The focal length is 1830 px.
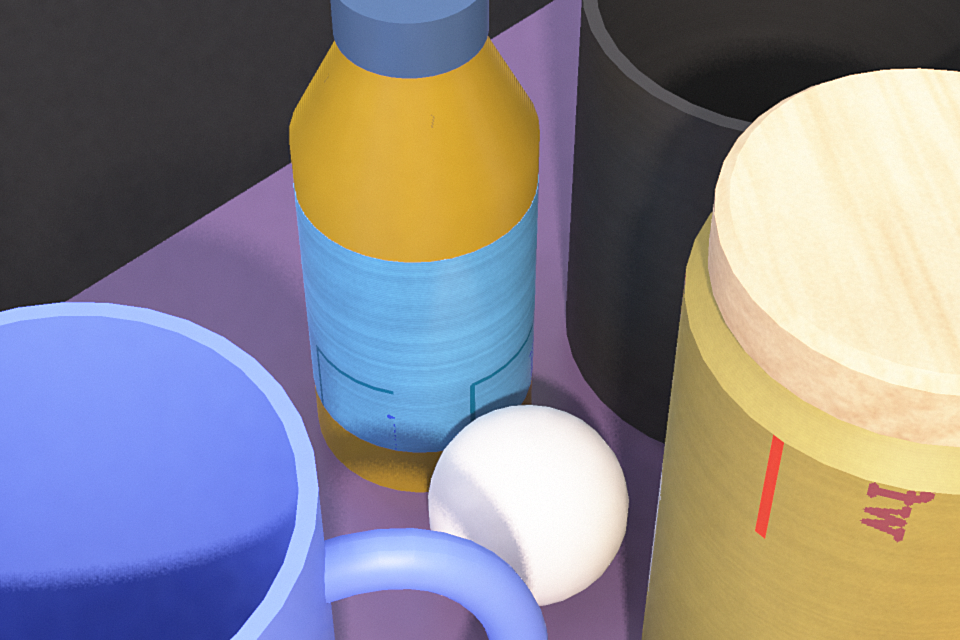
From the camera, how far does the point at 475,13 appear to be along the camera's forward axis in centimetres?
33.9

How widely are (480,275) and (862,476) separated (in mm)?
128

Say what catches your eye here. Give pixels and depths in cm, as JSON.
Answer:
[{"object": "ball", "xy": [534, 496], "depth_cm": 37.0}]

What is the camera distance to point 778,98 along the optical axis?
45.3 centimetres

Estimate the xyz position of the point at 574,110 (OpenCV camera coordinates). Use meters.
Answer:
(0.026, -0.058, 0.508)

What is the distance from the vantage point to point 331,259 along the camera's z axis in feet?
1.221

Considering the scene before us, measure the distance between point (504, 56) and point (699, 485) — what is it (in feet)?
0.832

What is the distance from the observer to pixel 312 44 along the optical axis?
0.950m

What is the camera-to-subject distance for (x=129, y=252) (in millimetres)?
938

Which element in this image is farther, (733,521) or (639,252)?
(639,252)

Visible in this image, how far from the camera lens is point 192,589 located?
36.0 centimetres

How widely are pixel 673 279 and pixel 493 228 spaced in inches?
1.85

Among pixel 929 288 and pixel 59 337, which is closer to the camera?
pixel 929 288

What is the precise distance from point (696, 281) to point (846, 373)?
0.039 m

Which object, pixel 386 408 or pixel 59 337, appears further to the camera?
pixel 386 408

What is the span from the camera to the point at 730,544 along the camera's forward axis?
0.292 meters

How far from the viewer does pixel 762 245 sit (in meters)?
0.264

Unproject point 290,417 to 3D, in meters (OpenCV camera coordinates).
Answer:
(-0.030, 0.015, 0.287)
